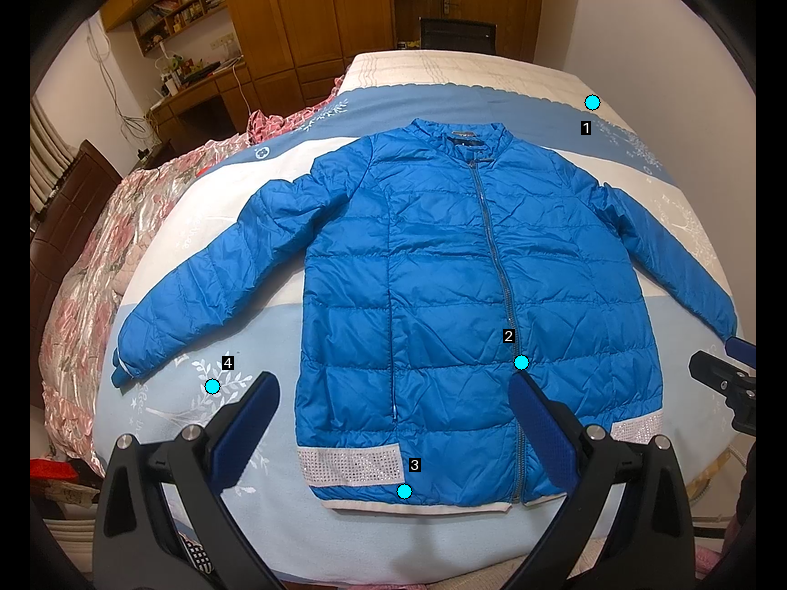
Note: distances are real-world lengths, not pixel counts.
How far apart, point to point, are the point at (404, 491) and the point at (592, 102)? From the point at (404, 491) to the point at (592, 102) it is 1245 mm.
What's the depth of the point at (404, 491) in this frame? The point at (404, 491) appears at a camera distance of 212 mm.
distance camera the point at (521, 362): Looking through the camera, the point at (521, 362) is about 270 mm away.
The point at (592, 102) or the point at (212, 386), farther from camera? Ranking the point at (592, 102) and the point at (212, 386) by depth, the farther comes out as the point at (592, 102).
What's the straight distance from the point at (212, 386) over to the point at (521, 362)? The segment joining the point at (212, 386) and the point at (521, 362) has a length of 372 mm.
